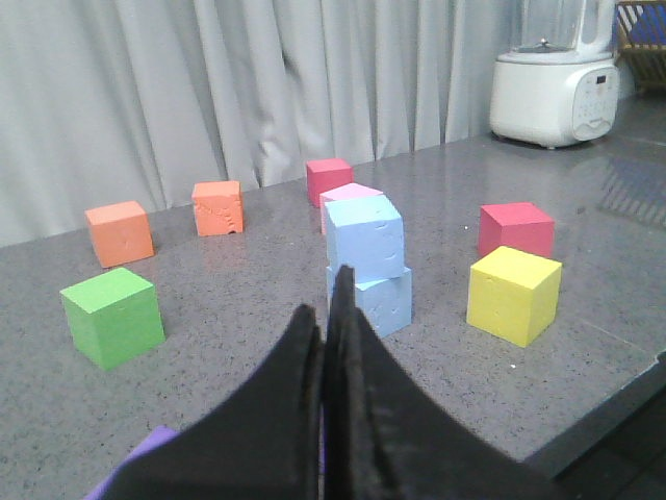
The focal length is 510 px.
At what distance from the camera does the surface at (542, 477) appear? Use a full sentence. The surface at (542, 477) is at a depth of 2.4 inches.
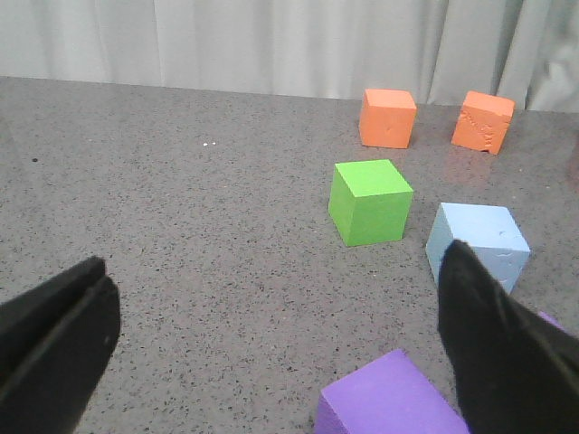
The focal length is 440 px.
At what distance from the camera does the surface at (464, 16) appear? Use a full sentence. The surface at (464, 16) is at a depth of 25.6 inches.
